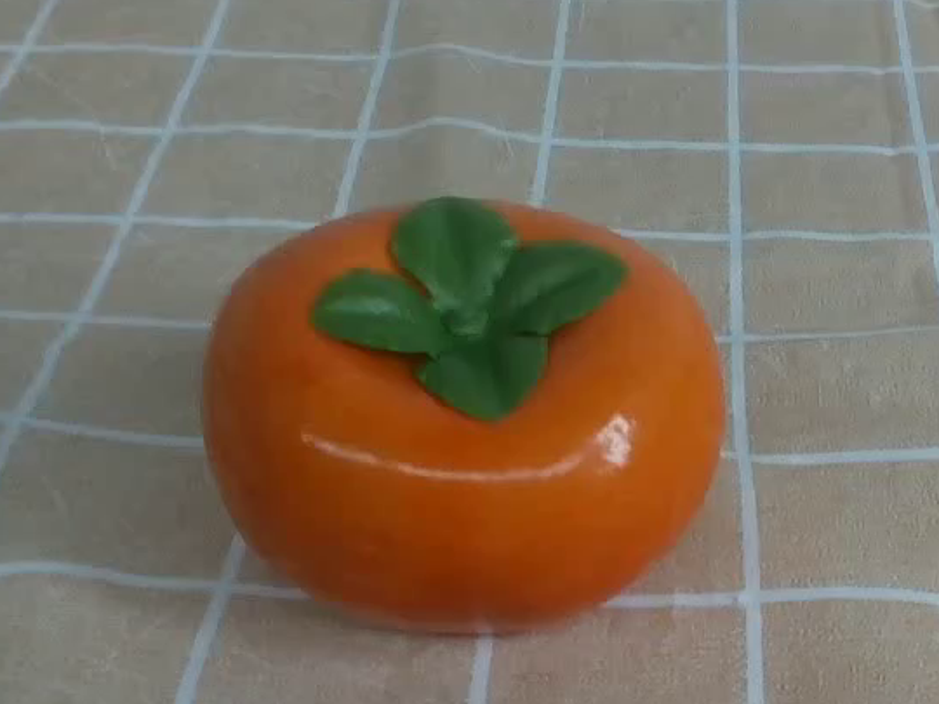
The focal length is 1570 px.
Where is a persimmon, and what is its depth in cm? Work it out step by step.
Location: (466, 433)
Opposite edges: (204, 413), (724, 413)
Size in pixels = 724 - 204 = 520 px
Physical size ~ 8.6 cm
Distance = focal length * physical size / size in pixels = 1570 * 8.6 / 520 = 26.0 cm
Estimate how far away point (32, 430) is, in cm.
31.8
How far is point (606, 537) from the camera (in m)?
0.253
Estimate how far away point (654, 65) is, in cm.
43.2
